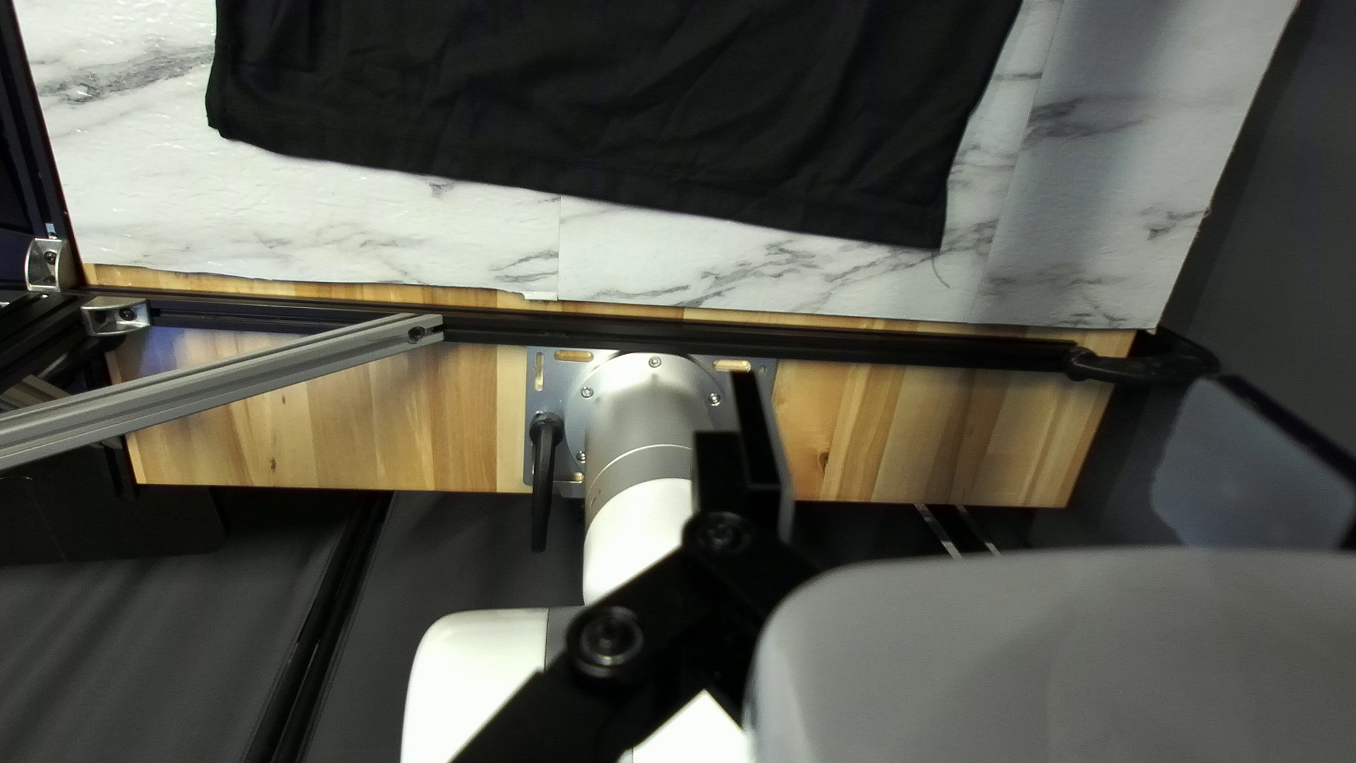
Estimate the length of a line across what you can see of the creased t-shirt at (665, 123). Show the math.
True size ≈ 47.2 cm
Edges: (210, 123), (965, 123)
Size in the image = 965 - 210 = 755 px
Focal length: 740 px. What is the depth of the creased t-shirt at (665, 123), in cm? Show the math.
Depth = focal length * true size / size in the image = 740 * 47.2 / 755 = 46.3 cm
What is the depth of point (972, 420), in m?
0.61
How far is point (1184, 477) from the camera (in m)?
0.14
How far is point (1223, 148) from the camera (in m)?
0.51
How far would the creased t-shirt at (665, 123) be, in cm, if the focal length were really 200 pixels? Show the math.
Depth = focal length * true size / size in the image = 200 * 47.2 / 755 = 12.5 cm
